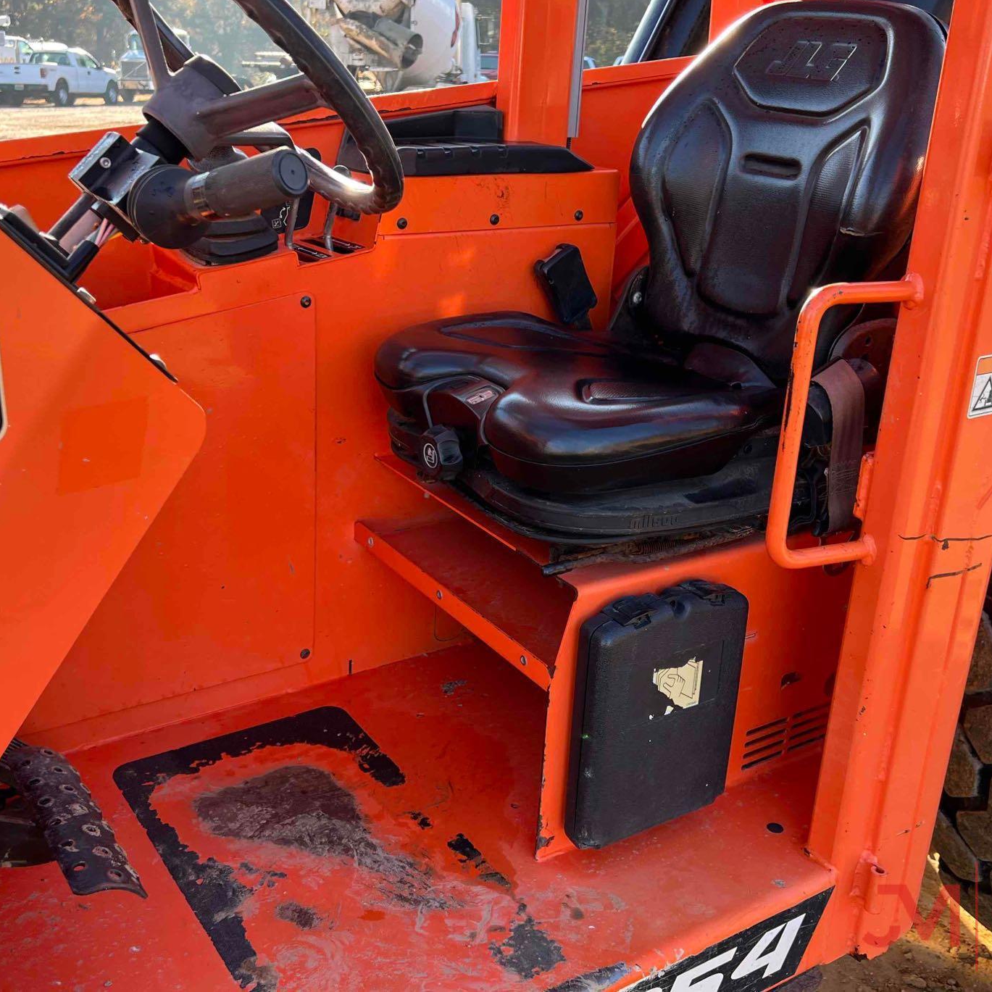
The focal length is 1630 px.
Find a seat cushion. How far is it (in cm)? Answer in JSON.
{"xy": [572, 399], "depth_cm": 192.9}
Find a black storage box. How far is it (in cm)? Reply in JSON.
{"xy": [652, 708], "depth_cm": 189.5}
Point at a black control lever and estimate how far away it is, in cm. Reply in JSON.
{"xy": [211, 195], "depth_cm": 162.0}
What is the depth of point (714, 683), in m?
1.939
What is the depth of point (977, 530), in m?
1.822
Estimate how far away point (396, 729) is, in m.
2.223
